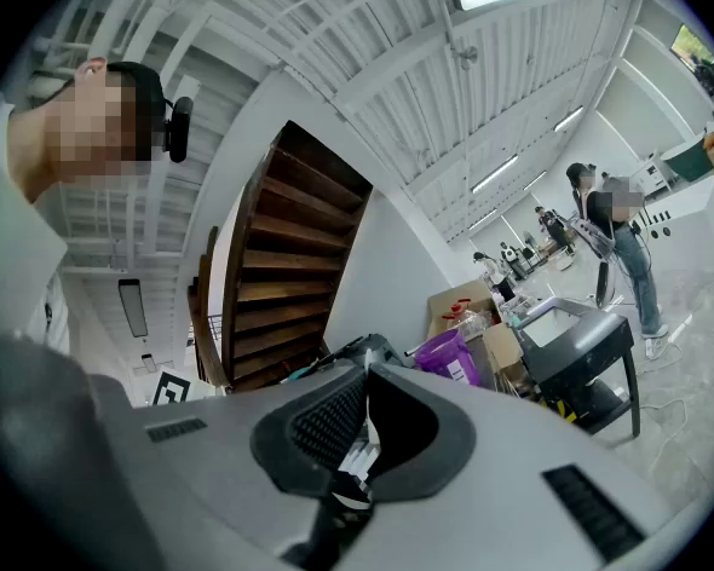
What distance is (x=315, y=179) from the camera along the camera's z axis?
1.395m

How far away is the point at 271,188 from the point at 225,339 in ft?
4.125

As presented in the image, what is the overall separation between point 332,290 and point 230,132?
179.9cm

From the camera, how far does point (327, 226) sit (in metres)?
1.825

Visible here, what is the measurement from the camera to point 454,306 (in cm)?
109.3

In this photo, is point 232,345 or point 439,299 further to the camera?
point 439,299

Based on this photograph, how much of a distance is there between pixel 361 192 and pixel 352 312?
142.6 cm

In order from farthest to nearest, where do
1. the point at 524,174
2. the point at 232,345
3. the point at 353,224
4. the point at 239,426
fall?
the point at 524,174, the point at 353,224, the point at 232,345, the point at 239,426

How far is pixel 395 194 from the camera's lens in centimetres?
209.1

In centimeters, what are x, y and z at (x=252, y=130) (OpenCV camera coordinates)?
(-61.9, -88.4, 77.8)

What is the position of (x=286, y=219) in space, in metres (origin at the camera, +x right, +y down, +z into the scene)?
(-0.603, -0.552, 1.447)

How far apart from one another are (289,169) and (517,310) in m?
2.594

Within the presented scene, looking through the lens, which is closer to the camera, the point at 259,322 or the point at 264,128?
the point at 264,128

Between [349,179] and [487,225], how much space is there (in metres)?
4.836

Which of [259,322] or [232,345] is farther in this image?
[259,322]

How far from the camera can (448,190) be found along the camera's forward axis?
9.922ft

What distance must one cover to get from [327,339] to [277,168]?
202.9 cm

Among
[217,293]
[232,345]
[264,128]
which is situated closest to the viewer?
[264,128]

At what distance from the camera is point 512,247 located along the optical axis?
4260 mm

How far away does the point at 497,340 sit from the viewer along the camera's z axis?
84.1cm

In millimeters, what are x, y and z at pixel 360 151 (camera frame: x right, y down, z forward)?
(13, -1099, 1294)

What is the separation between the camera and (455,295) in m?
1.601

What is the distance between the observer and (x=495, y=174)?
2598mm
